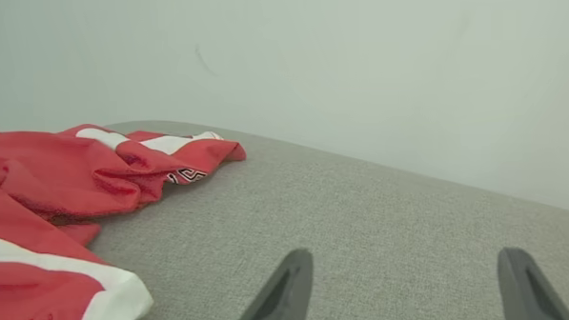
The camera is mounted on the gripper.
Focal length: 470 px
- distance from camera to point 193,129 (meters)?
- 0.545 meters
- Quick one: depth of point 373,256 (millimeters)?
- 295 millimeters
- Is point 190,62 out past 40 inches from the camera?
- no
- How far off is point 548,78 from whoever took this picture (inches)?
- 21.2 inches
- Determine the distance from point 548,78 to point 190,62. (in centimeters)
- 46.5 centimeters
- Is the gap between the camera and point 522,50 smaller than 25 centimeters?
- no
